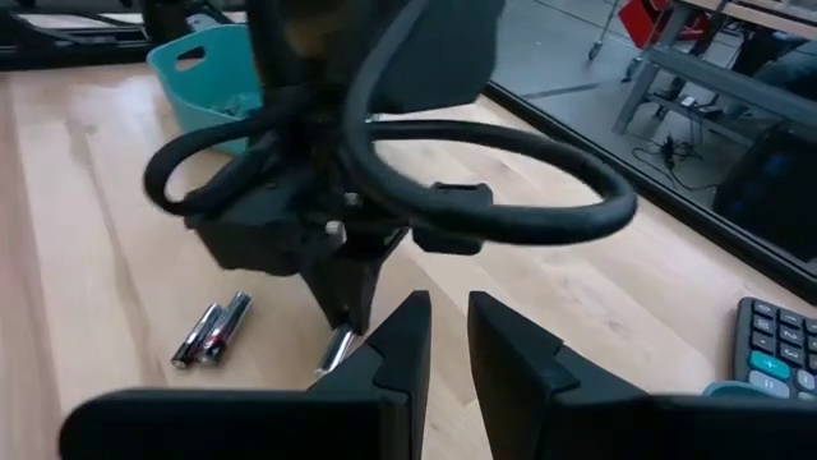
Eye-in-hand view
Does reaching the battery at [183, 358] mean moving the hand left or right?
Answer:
left
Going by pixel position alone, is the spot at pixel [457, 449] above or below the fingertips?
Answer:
below
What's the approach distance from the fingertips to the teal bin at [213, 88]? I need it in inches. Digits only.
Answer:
14.9
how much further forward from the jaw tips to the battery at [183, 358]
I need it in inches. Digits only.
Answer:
4.1
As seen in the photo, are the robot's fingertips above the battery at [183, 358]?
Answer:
yes
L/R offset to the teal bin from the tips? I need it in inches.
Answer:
left by 8.9
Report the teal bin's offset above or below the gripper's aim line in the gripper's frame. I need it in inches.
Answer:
up by 1.8
